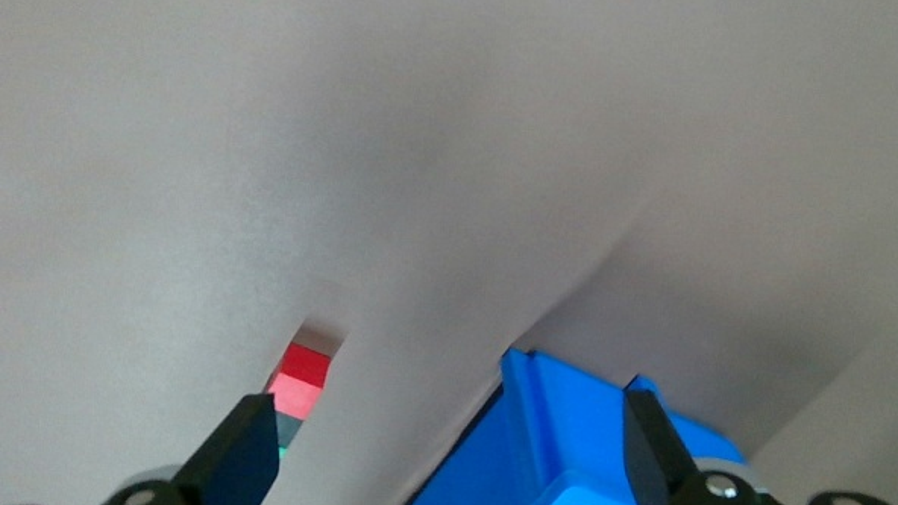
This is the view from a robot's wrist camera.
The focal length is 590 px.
The left/right gap between the gripper fingers and the blue bin at column 534, row 479 measures 41 millimetres right.
The gripper, to aim squarely at the blue bin at column 534, row 479, must move in the image down.
The gripper's remaining advance to be level with the blue bin at column 534, row 479 is 185 millimetres.
